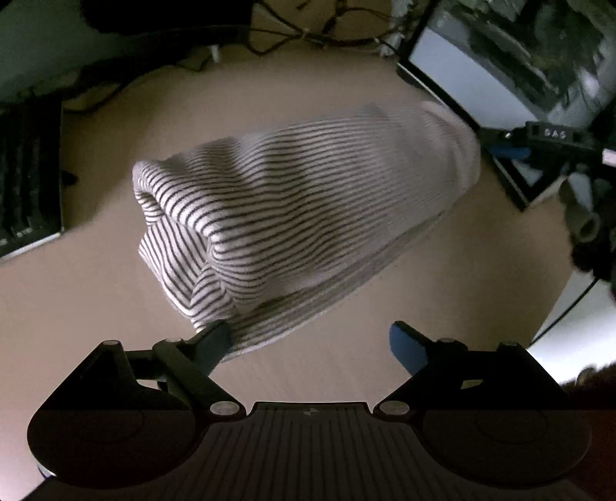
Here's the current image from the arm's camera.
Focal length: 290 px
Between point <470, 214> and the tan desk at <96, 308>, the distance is 0.361 meters.
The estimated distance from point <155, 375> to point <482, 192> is 0.392 meters.
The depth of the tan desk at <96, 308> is 0.146 meters.
